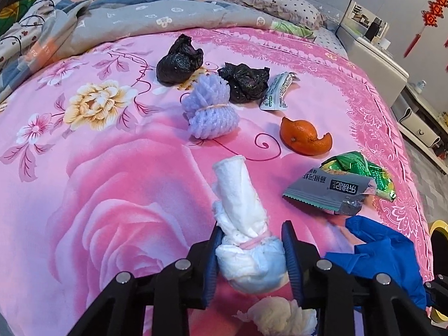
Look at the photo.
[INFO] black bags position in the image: (244, 81)
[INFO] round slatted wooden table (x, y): not in view
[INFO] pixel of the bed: (99, 198)
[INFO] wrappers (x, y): (339, 188)
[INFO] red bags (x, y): not found
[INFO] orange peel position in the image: (303, 136)
